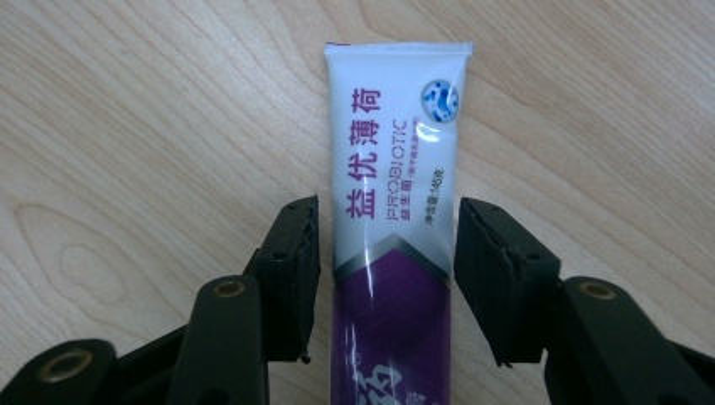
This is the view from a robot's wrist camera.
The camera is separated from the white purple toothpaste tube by 104 mm.
